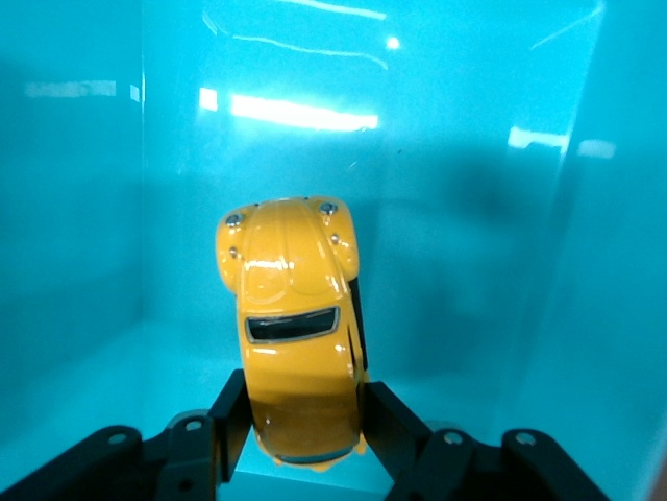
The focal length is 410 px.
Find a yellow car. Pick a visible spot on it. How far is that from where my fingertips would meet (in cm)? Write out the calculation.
Where the fingertips would meet: pixel (311, 407), depth: about 16.4 cm
Yellow car: pixel (288, 256), depth: about 12.8 cm
Forward = object depth - fingertip depth = 12.8 - 16.4 = -3.6 cm
Right of the fingertips: about -0.5 cm
Down from the fingertips: about -6.2 cm
Straight-line distance = sqrt(forward^2 + right^2 + down^2) = sqrt((-3.6)^2 + (-0.5)^2 + (-6.2)^2) = 7.2 cm
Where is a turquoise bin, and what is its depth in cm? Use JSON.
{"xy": [487, 136], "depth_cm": 20.5}
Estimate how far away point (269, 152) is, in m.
0.215
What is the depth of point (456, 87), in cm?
20.0
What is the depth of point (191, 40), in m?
0.202
